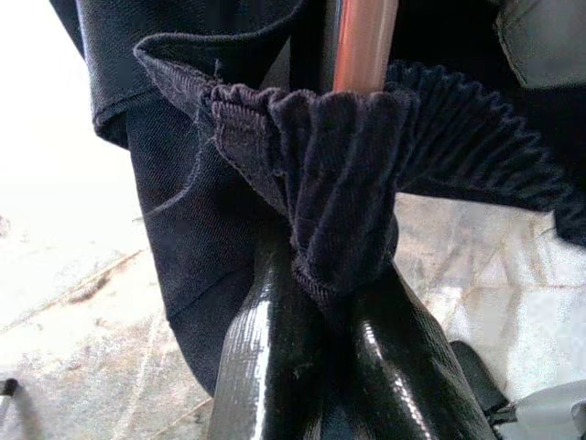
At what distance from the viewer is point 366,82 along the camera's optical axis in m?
0.059

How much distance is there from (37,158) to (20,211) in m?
0.120

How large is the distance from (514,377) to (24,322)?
87.9cm

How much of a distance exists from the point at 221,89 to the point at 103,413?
0.723 meters

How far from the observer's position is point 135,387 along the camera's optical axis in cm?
62.5

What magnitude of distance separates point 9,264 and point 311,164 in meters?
0.858

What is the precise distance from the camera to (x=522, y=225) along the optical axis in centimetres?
69.6

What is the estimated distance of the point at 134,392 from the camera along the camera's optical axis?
622 mm

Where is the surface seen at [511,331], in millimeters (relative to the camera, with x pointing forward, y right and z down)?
(646, 388, 198)

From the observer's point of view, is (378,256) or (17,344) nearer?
(378,256)

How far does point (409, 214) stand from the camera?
0.704m

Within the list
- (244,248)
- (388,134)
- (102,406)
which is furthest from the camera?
(102,406)

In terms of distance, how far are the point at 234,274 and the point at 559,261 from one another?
30.45 inches

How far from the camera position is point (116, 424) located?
1.999 feet

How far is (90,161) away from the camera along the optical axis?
0.766m

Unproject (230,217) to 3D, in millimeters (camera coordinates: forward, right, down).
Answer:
(104, -18, -1)

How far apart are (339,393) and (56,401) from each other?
75.4 cm

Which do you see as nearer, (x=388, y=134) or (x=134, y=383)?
(x=388, y=134)

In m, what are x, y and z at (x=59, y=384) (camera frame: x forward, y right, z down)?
(0.633, -0.405, 0.285)

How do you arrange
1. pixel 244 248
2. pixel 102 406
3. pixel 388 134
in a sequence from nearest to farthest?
pixel 388 134, pixel 244 248, pixel 102 406

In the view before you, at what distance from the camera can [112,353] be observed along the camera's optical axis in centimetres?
64.3

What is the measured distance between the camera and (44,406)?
2.050ft

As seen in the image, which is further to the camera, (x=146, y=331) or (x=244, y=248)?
(x=146, y=331)
